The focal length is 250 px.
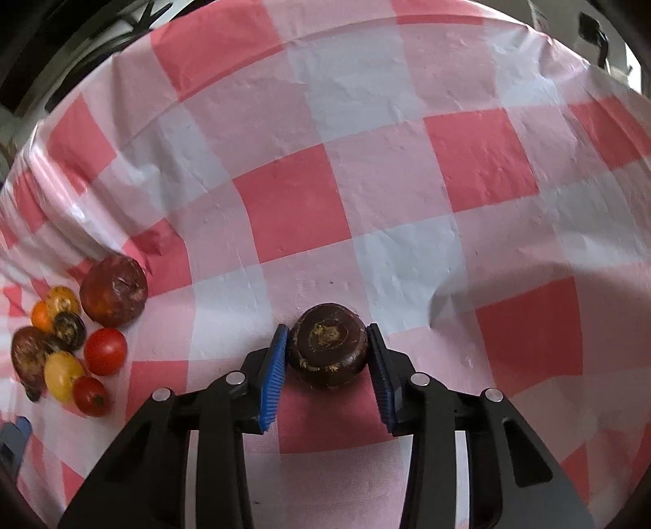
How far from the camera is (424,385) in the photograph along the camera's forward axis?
72 millimetres

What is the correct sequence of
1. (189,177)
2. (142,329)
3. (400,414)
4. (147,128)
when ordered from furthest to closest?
(142,329) > (189,177) > (147,128) > (400,414)

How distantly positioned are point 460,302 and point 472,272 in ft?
0.056

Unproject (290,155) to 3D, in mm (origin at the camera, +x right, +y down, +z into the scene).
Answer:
(-20, -63, 126)

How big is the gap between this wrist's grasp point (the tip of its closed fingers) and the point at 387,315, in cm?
3.4

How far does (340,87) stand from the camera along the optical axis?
0.100 m

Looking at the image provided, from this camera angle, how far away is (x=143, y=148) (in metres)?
0.102

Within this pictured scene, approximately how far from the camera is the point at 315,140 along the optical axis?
121 millimetres

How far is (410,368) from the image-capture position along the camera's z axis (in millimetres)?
85

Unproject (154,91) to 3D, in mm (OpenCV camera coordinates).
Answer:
(-88, -91, 80)

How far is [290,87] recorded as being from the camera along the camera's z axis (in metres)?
0.097

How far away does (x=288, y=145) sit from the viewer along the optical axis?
0.398 feet

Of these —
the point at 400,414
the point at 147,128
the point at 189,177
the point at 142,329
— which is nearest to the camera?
the point at 400,414

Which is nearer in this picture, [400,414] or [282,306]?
[400,414]

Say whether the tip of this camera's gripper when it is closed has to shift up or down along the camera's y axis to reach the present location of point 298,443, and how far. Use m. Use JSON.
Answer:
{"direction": "down", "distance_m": 0.045}

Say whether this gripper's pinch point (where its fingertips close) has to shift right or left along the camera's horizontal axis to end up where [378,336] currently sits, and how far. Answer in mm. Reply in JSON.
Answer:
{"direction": "right", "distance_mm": 22}

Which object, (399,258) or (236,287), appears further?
(236,287)

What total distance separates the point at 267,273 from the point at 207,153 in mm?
79

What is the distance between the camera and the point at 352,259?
0.444ft

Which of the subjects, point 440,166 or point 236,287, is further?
point 236,287

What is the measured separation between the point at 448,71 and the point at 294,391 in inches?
7.44

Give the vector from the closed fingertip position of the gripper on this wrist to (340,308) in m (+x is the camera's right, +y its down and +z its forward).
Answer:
(0.006, -0.018, -0.011)

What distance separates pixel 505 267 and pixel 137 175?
213 mm

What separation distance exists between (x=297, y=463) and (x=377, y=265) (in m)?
0.109

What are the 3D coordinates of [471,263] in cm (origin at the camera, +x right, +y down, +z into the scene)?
(7.7, -0.4, 11.8)

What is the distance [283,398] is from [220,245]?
0.100 meters

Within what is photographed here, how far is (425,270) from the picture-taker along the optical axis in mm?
128
